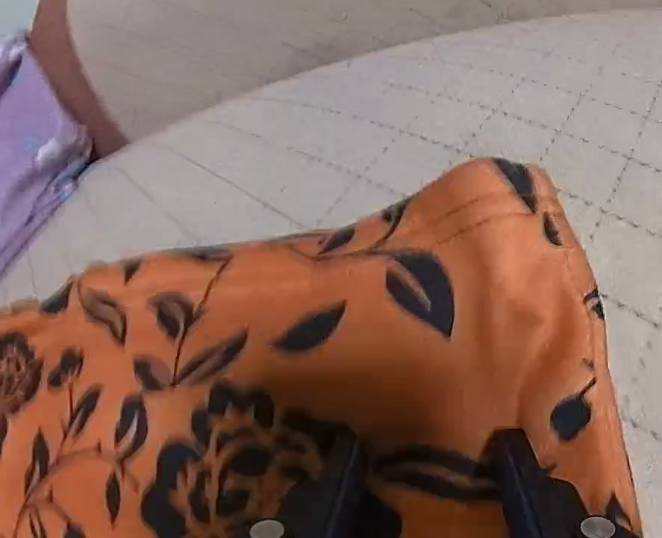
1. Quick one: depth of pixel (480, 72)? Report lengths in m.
around 0.247 m
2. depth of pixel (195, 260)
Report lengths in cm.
around 19.9 cm
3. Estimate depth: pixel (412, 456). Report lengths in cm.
around 11.7 cm
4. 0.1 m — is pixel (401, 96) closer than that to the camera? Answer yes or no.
no
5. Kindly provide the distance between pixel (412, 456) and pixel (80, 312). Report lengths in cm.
around 17.9 cm
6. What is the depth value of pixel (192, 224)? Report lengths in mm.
around 251 mm
